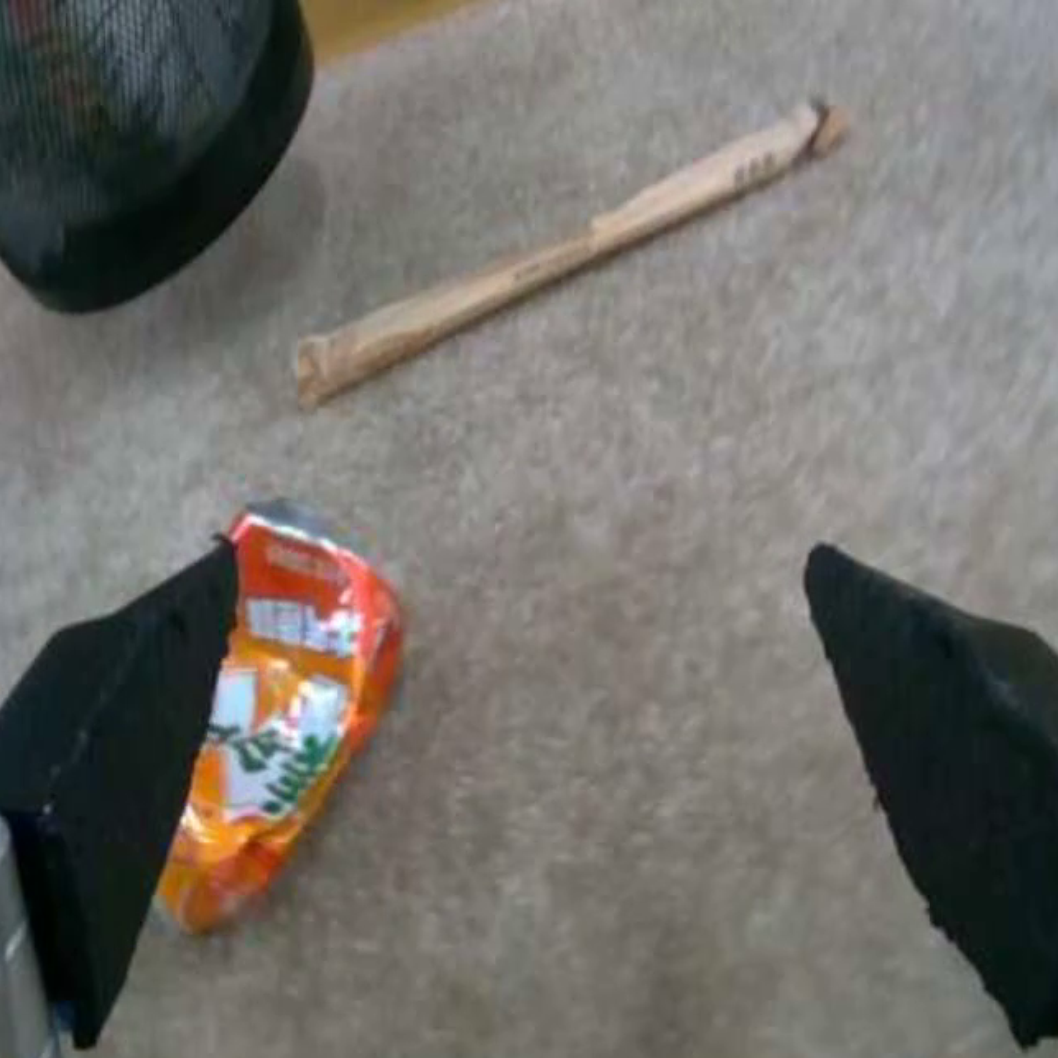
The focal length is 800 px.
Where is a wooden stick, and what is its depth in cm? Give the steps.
Position in the image: (563, 254)
Endpoints: (297, 379), (840, 122)
Size in the image = √((840 − 297)² + (379 − 122)²) = 601 px
Actual size ≈ 26.9 cm
Depth = focal length × actual size ÷ size in the image = 800 × 26.9 ÷ 601 = 35.8 cm
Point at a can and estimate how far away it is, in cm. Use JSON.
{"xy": [288, 723], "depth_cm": 24.7}
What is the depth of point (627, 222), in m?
0.368
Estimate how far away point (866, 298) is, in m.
0.322
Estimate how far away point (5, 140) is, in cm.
35.1
